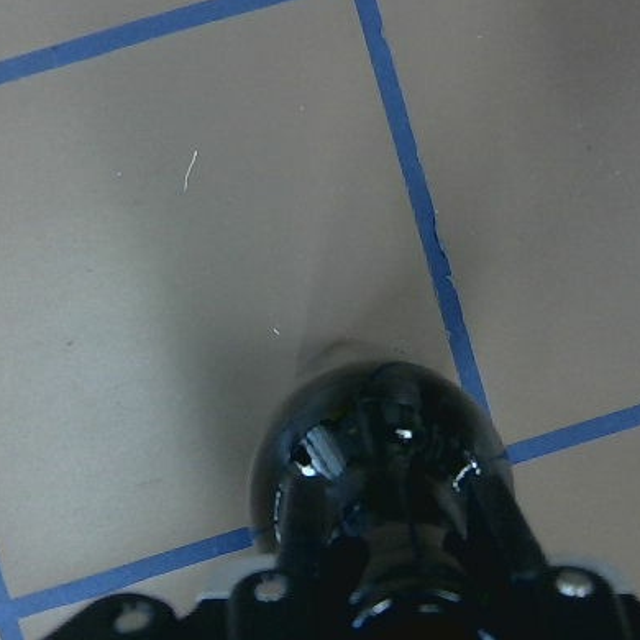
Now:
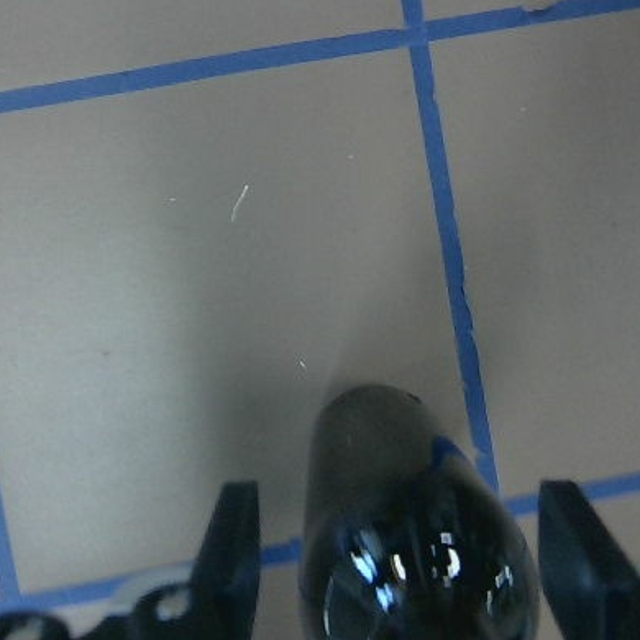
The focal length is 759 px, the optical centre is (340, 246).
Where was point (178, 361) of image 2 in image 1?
[145, 342]
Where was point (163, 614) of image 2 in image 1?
on the gripper
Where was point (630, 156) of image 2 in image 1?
[598, 74]
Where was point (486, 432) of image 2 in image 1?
[477, 381]
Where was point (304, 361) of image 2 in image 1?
[277, 328]
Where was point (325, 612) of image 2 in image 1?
moved
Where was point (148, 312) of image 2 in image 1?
[108, 294]
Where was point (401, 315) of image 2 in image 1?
[373, 269]
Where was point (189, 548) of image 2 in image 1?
[181, 535]
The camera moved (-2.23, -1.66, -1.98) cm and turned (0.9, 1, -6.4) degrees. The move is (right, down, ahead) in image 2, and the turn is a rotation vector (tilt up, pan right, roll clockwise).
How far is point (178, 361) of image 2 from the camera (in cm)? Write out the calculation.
Match in image 1: (145, 342)
Lens distortion: small
Without the rotation = (145, 342) rotated by (-0.9, -1, 6.4) degrees = (120, 331)
Parallax in x = 120 − 178 = -58 px
Pixels from centre = 120 − 340 = -220 px
Depth = (focal length × move right − pixels from centre × move ahead) / parallax = (759 × (-2.23) − (-220) × (-1.98)) / (-58) = (-1692.57 − 435.6) / (-58) = -2128.17 / (-58) = 36.7 cm
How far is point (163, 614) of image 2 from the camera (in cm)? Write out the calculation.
Match in image 1: it moves with the camera, so can't triangulate
Depth by eye ≈ 10.7 cm
